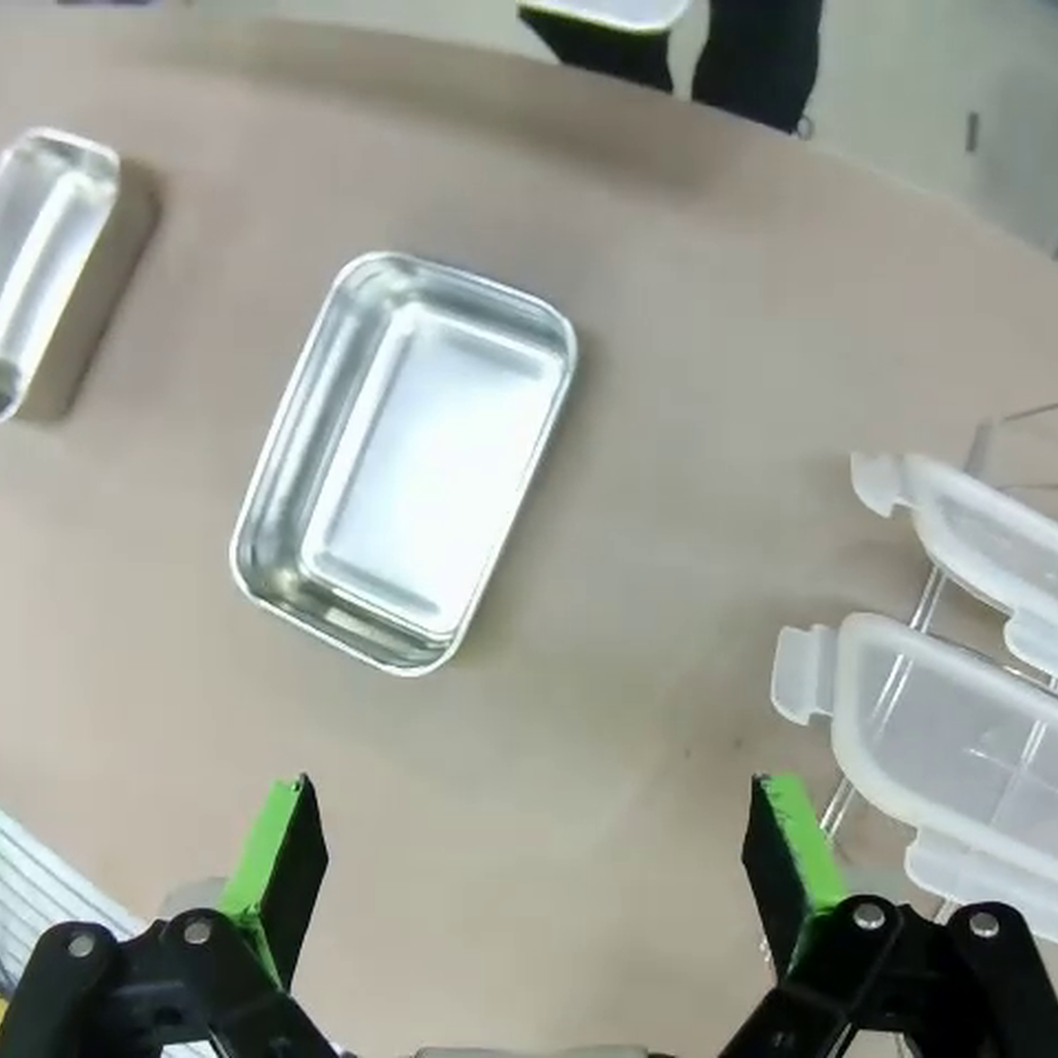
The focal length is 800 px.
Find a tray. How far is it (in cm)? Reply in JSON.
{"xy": [424, 397], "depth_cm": 41.5}
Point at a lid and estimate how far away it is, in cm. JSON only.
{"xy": [957, 748], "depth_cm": 34.8}
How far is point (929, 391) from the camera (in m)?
0.353
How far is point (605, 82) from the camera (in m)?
0.390
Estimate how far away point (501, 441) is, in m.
0.405
